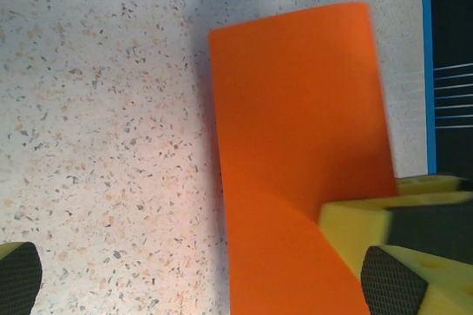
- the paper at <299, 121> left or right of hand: right
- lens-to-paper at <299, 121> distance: 17.5 cm
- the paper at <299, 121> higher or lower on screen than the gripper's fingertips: higher
